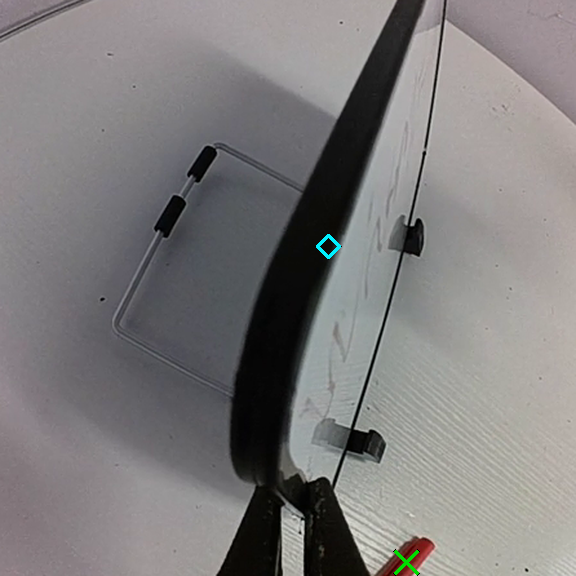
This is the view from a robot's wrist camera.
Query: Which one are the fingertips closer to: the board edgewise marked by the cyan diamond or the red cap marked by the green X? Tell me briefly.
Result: The closer one is the board edgewise.
